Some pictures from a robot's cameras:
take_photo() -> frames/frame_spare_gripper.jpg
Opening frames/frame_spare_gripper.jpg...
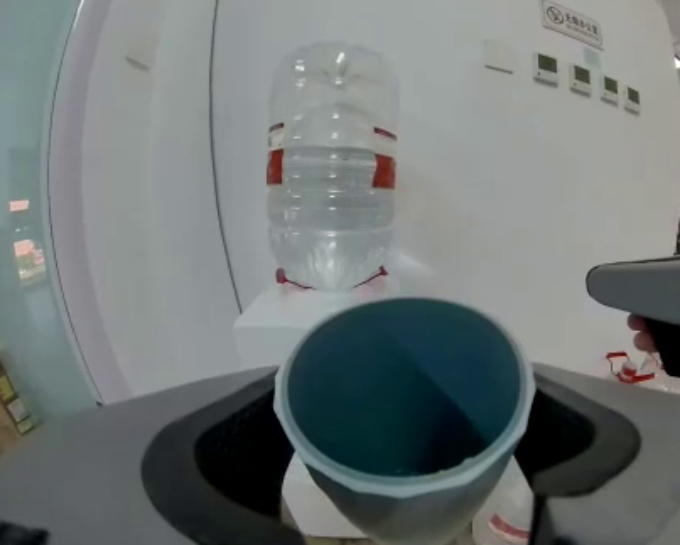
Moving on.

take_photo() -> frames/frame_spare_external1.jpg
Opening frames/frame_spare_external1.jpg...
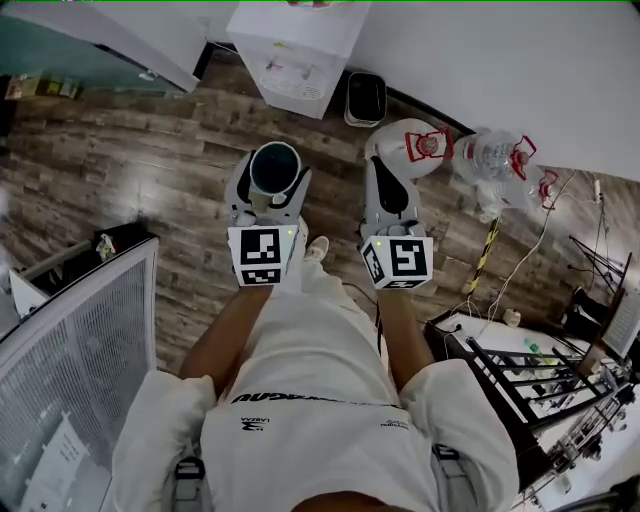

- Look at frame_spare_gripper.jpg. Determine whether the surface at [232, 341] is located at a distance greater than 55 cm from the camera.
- Yes
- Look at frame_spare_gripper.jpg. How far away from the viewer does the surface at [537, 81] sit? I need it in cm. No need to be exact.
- 45 cm
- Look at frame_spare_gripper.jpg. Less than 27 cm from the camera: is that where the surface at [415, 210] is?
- No
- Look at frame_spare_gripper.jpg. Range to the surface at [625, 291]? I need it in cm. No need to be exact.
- 9 cm
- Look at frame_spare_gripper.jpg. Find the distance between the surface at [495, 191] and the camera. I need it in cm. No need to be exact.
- 57 cm
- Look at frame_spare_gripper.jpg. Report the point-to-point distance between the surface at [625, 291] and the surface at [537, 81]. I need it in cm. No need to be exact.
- 77 cm
